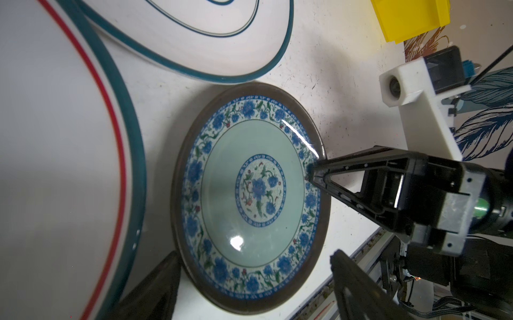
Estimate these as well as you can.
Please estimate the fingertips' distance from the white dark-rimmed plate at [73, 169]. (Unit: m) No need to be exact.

0.09

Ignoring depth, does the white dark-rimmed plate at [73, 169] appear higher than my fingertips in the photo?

yes

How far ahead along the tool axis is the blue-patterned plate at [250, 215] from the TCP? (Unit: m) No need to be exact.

0.04

